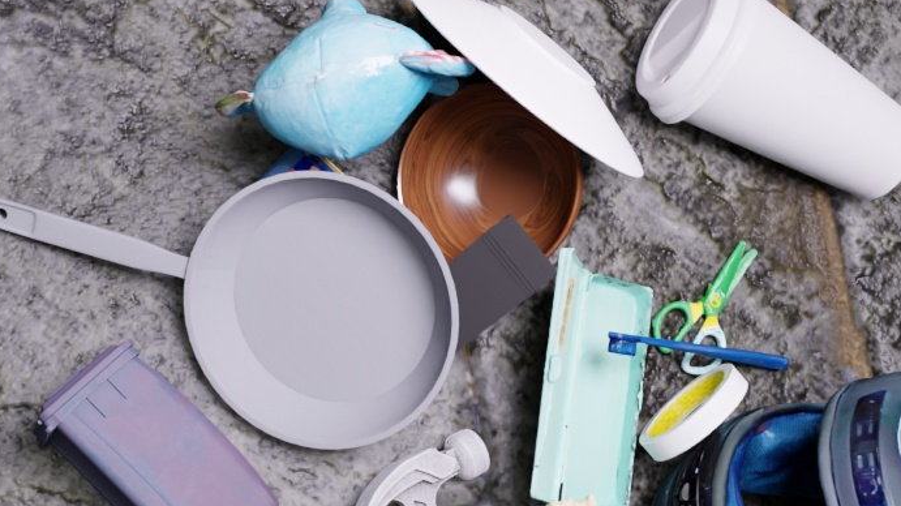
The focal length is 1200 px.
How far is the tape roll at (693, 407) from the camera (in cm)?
92.6
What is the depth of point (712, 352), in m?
0.939
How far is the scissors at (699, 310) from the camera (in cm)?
99.3
